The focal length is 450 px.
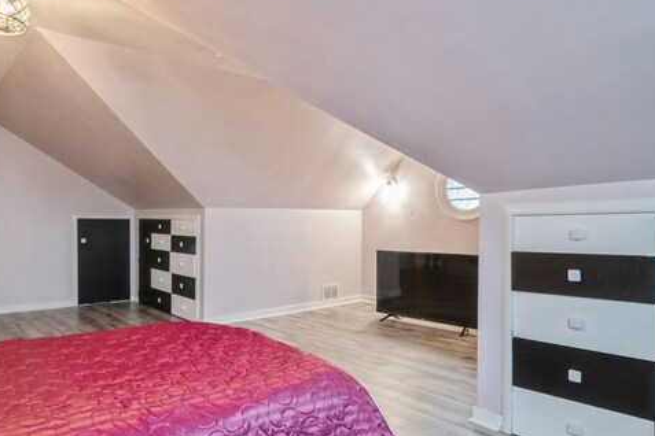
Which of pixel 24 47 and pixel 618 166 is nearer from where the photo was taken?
pixel 618 166

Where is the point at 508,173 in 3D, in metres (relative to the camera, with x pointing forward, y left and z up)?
(2.53, -0.96, 0.24)

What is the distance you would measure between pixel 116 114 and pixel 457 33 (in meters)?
3.20

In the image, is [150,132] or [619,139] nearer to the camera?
[619,139]

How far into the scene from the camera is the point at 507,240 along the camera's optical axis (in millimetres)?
2718

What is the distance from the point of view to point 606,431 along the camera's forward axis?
2.33 metres

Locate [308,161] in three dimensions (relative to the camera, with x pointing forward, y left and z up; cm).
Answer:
(522, 24, 65)

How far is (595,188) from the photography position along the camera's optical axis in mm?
2407

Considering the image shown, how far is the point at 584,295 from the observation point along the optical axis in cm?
244

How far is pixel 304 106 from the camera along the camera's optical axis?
4500 mm

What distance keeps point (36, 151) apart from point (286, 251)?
3567 mm

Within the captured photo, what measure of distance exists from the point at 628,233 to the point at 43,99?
4.74m

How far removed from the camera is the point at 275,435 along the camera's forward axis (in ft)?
6.03

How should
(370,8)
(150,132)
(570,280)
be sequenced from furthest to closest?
(150,132) → (570,280) → (370,8)

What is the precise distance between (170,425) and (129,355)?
2.53ft

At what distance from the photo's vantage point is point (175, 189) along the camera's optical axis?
4895mm

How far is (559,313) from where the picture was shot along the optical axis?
2527 mm

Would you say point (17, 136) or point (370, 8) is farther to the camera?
point (17, 136)

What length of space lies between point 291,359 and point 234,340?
47cm

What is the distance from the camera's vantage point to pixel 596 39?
1472 mm

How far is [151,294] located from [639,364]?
5.48 m

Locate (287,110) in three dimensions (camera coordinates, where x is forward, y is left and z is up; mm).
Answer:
(4457, 405, 1059)

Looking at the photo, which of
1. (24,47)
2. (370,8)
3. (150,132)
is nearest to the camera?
(370,8)
